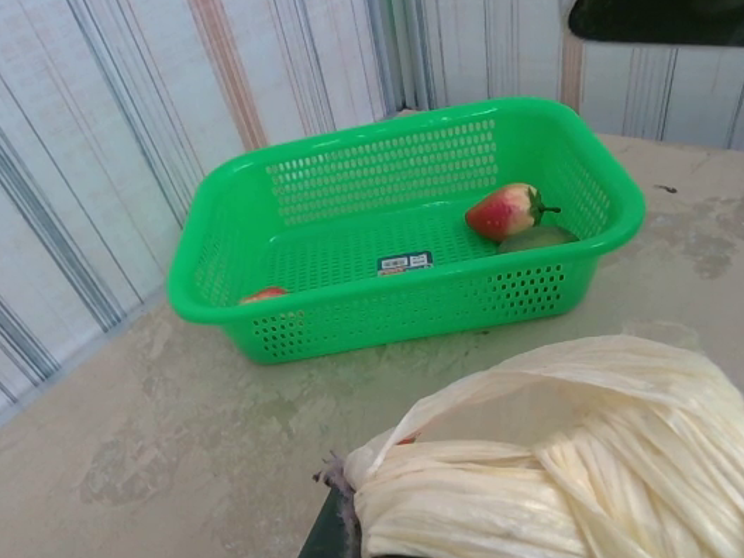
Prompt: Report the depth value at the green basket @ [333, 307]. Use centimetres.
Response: 41.7 centimetres

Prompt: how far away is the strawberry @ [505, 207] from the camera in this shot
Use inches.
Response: 19.9 inches

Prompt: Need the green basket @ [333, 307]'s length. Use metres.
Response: 0.374 metres

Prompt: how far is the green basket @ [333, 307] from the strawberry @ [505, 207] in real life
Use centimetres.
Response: 20.1 centimetres

